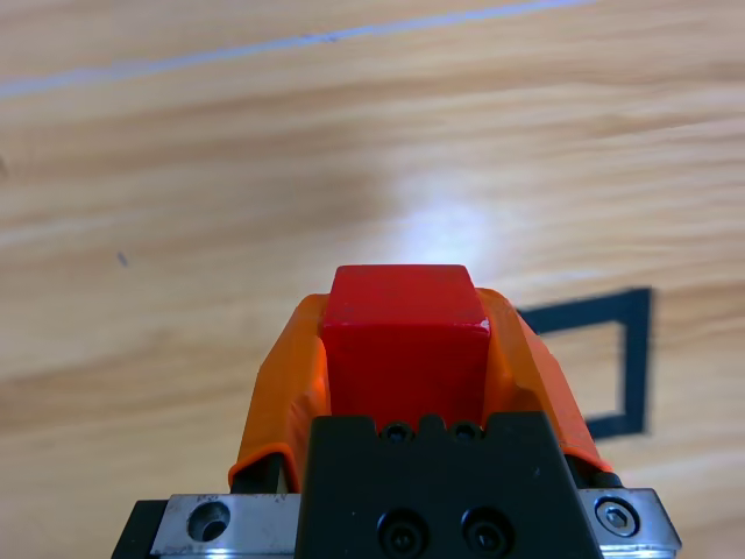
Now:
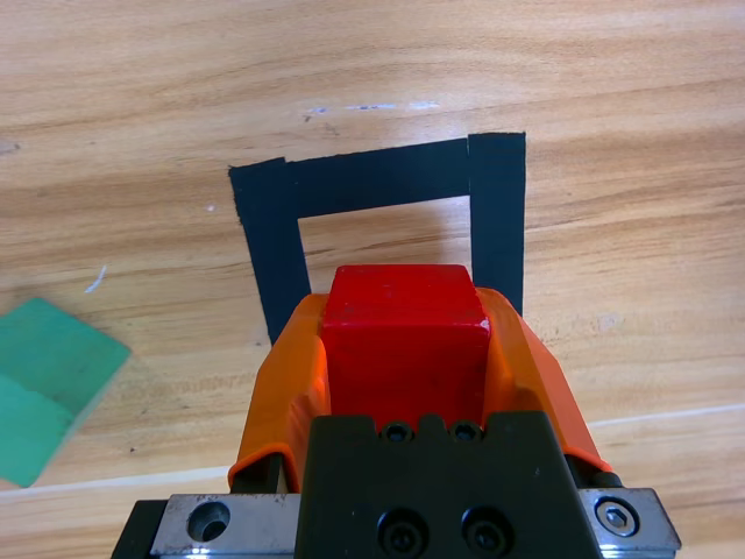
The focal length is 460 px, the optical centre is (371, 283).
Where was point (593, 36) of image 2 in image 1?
[695, 234]
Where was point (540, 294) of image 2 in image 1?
[663, 377]
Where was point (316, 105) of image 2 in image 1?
[539, 277]
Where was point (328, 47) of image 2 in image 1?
[549, 247]
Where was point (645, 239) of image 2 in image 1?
[728, 341]
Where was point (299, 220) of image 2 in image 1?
hidden
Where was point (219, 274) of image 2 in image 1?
hidden
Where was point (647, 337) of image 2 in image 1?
[731, 401]
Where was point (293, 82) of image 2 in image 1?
[528, 266]
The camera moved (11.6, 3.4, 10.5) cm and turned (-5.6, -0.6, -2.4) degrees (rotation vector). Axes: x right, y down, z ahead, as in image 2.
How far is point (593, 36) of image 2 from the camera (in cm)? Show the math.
In image 1: (695, 234)
Lens distortion: small
Without the rotation = (695, 234) rotated by (5.6, 0.6, 2.4) degrees = (710, 201)
Disparity in y = 201 - 36 = 165 px
Pixels from centre = 201 - 283 = -82 px
Depth = (focal length · move down - pixels from centre · move ahead) / disparity = (460 · 3.4 - (-82) · 10.5) / 165 = (1564 - (-861)) / 165 = 2425 / 165 = 14.7 cm
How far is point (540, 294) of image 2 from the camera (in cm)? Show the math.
In image 1: (663, 377)
Lens distortion: small
Without the rotation = (663, 377) rotated by (5.6, 0.6, 2.4) degrees = (662, 343)
Disparity in x = 662 - 540 = 122 px
Pixels from centre = 662 - 371 = 291 px
Depth = (focal length · move right - pixels from centre · move ahead) / disparity = (460 · 11.6 - 291 · 10.5) / 122 = (5336 - 3055.5) / 122 = 2280.5 / 122 = 18.7 cm
